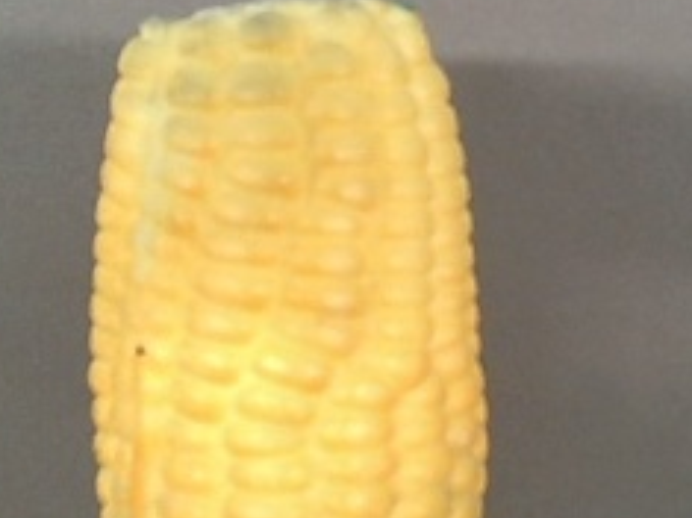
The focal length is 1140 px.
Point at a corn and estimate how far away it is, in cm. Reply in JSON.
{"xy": [284, 292], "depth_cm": 12.0}
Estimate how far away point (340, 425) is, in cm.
12.1
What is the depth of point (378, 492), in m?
0.122
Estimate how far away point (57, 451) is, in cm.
20.7
